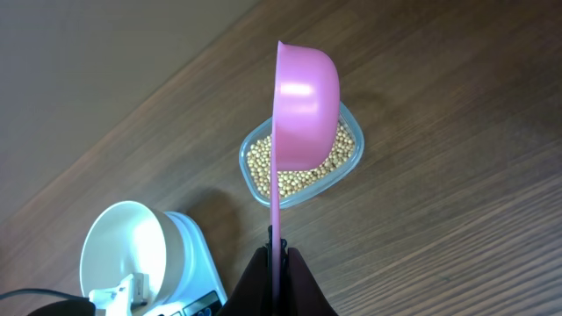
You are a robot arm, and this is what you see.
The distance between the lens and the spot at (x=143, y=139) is 59.2 centimeters.
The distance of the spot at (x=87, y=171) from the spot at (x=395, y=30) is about 68.5 centimeters.
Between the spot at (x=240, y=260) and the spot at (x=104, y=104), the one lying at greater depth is the spot at (x=104, y=104).
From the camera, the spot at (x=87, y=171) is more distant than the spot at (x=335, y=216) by 24.5 centimeters.
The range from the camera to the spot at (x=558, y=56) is 33.6 centimeters.
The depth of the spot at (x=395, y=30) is 42.6 centimeters.
